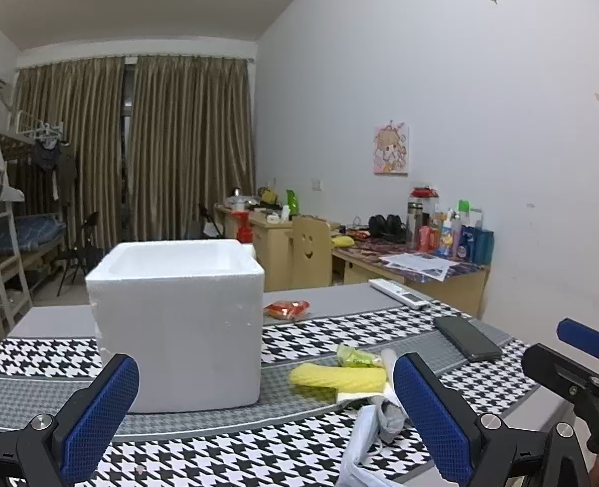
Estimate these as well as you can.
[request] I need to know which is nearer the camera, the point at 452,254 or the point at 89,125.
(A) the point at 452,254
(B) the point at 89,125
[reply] A
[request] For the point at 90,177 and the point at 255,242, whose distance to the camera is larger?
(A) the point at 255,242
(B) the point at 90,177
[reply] B
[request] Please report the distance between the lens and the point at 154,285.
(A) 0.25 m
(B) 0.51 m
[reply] A
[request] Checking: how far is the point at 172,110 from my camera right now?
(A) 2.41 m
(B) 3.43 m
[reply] B
